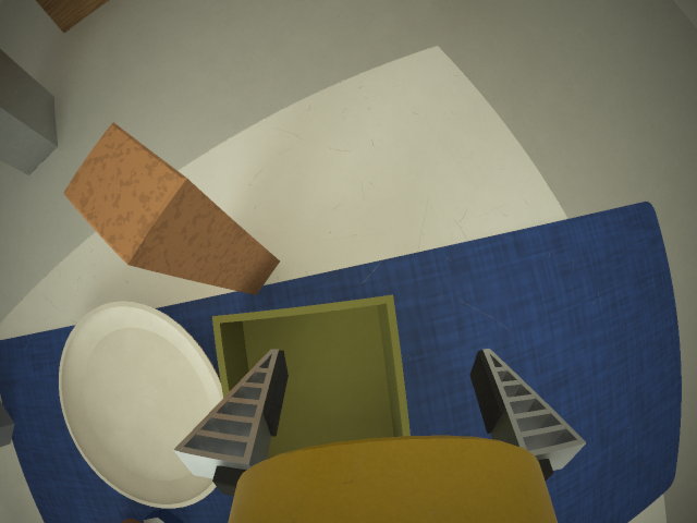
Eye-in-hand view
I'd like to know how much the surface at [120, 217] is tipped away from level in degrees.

0

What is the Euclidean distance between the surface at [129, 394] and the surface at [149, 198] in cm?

17.3

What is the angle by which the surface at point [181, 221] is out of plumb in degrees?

0

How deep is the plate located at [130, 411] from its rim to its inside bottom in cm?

1.1

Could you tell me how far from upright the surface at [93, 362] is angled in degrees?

89

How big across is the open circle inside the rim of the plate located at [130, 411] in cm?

13.0

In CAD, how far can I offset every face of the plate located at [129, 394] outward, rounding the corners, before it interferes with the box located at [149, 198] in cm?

3.9

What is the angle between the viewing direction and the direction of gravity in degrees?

9

